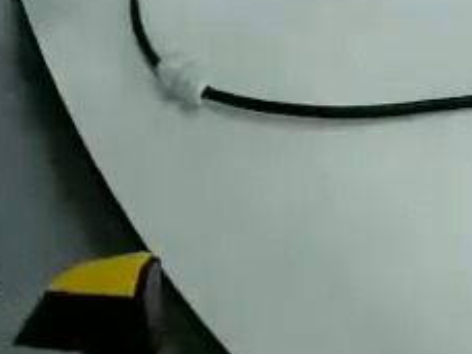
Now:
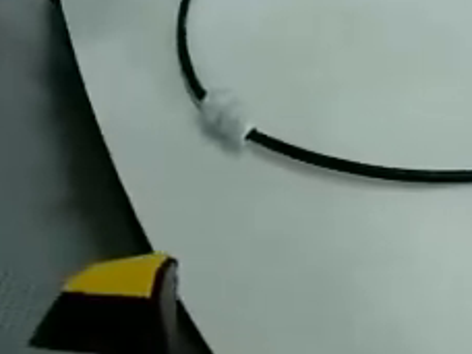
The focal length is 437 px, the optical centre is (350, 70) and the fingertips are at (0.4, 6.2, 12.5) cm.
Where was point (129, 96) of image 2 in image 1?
[91, 75]
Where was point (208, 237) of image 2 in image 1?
[179, 202]
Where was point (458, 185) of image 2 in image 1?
[413, 116]
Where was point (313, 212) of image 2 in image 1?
[272, 159]
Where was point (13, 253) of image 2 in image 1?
[3, 244]
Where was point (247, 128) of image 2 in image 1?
[201, 87]
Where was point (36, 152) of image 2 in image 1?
[20, 151]
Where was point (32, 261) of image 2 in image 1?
[23, 248]
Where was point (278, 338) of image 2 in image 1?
[253, 292]
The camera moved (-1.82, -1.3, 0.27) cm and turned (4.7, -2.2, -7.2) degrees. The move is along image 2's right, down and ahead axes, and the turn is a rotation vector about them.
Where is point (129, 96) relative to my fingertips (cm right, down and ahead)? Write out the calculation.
Same point in image 1: (91, 75)
Lens distortion: too large to triangulate
Depth ≈ 24.6 cm
Right of the camera ≈ -13.7 cm
Down from the camera ≈ 1.6 cm
From the fingertips = (right, down, depth) - fingertips = (-13.7, 1.6, 24.6) - (0.4, 6.2, 12.5) = (-14.1, -4.6, 12.1) cm
Would closing now pinch that exact spot? no
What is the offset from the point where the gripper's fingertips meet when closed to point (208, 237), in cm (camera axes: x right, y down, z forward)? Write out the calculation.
Same point in image 1: (179, 202)
Lens distortion: too large to triangulate
Depth ≈ 19.7 cm
Right of the camera ≈ -7.0 cm
Down from the camera ≈ 8.2 cm
From the fingertips = (right, down, depth) - fingertips = (-7.0, 8.2, 19.7) - (0.4, 6.2, 12.5) = (-7.4, 2.0, 7.2) cm
Would closing now pinch that exact spot? no
